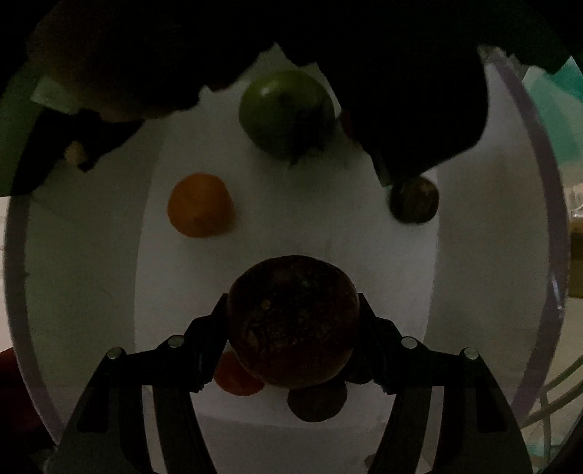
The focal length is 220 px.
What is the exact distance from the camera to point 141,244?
15.8cm

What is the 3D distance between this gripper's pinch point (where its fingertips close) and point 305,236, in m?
0.06

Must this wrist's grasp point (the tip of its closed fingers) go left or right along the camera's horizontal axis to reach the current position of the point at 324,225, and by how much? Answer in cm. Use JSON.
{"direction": "right", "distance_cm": 2.3}

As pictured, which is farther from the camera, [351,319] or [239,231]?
[239,231]

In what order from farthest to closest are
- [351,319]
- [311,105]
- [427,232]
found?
[427,232], [311,105], [351,319]

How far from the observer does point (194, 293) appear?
0.524ft

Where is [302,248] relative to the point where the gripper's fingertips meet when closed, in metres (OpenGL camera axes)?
(0.007, 0.031, -0.036)

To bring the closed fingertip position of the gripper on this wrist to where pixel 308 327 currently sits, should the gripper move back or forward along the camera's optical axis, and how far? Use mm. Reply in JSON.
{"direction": "back", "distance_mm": 52}

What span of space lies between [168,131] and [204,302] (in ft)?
0.50

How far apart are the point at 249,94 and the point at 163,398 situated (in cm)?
16.9

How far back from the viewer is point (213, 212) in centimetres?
14.0

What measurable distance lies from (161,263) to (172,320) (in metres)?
0.05

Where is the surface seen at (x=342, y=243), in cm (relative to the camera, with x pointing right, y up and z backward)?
(3.9, -0.1, -16.6)

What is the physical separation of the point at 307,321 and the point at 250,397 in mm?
129

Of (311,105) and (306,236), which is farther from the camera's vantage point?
(306,236)

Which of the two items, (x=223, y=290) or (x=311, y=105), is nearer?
(x=311, y=105)

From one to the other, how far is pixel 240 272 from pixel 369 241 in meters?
0.10

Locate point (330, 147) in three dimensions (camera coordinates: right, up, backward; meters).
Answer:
(0.032, 0.078, -0.173)

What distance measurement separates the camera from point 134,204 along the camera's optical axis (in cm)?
14.5

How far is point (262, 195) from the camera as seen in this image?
16.8cm

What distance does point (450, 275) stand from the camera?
0.471ft

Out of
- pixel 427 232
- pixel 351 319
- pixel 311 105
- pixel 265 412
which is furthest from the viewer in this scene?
pixel 427 232

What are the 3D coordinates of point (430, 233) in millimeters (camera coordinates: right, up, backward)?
(122, 7, -169)

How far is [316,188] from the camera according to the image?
0.17 metres

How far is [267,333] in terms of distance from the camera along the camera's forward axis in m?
0.08

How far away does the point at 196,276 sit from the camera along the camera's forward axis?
0.529 ft

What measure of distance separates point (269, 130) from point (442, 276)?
0.17m
